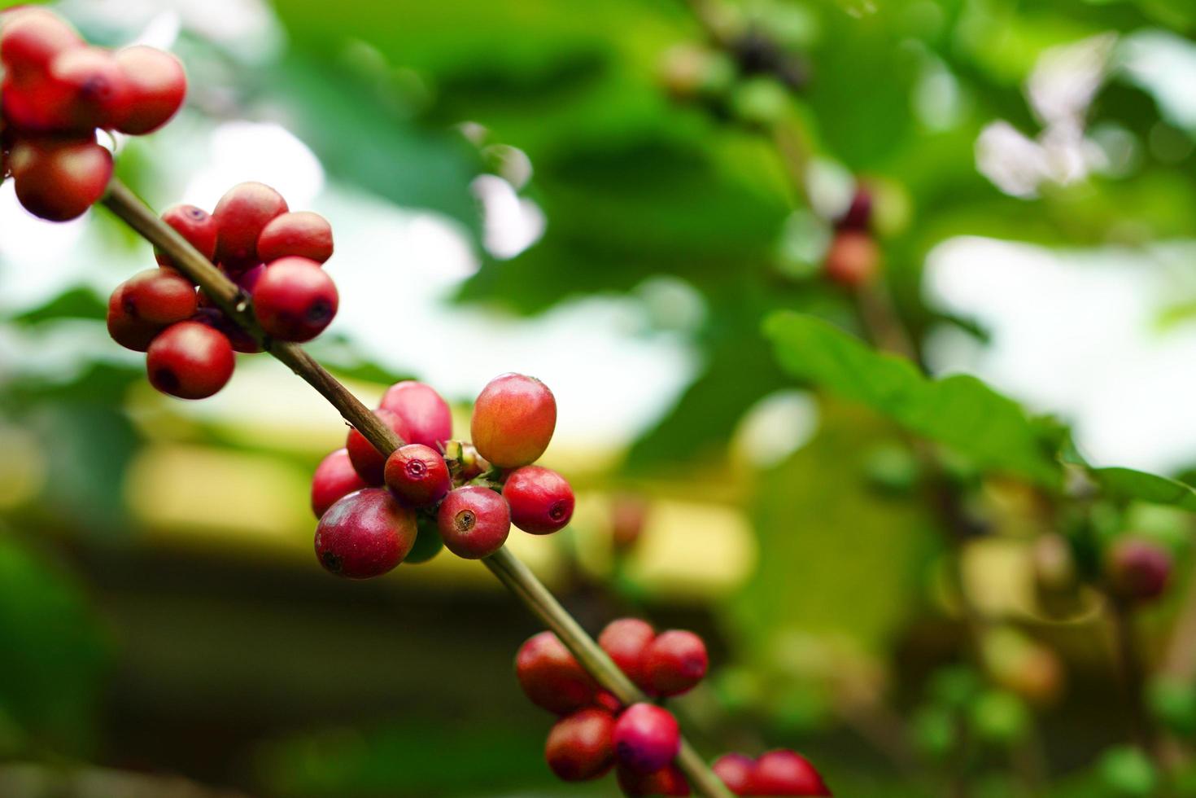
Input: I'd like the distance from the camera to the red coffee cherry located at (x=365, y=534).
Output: 24.1 centimeters
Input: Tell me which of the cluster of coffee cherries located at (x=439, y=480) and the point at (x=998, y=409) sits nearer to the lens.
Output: the cluster of coffee cherries located at (x=439, y=480)
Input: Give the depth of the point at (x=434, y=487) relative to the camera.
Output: 24.3 centimeters
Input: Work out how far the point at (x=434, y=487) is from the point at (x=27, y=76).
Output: 8.0 centimeters
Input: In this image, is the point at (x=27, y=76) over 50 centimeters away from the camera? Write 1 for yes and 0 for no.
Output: 0
